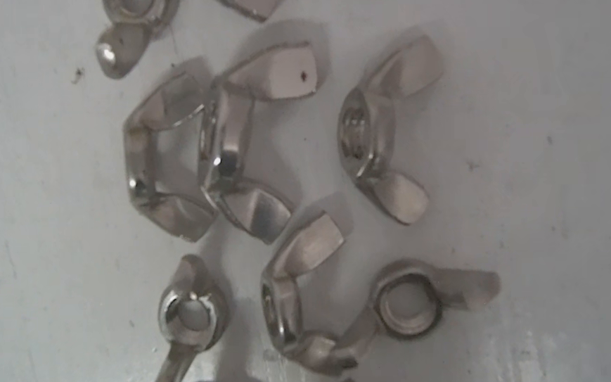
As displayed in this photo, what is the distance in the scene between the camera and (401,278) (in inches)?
4.01

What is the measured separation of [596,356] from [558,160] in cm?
3.9

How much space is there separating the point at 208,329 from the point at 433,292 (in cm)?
4.9

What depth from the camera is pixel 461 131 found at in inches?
3.86

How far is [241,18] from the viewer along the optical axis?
9.5 centimetres

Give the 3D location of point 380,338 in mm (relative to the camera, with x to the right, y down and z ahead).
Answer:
(15, 29, 105)

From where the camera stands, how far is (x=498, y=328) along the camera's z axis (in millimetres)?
105

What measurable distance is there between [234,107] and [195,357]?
5.5 cm

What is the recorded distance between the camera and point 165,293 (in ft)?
0.34

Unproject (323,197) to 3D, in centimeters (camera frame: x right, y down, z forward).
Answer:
(0.3, 0.1, 10.2)

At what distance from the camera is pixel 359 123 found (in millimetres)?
97

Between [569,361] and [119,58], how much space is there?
0.361ft

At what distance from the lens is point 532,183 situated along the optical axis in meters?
0.10

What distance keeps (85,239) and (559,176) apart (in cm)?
10.2

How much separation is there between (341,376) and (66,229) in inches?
2.76

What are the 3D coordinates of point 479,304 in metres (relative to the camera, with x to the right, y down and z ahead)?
(0.034, 0.021, 0.101)

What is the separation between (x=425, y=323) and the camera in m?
0.10

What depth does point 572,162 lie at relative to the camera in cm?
9.8
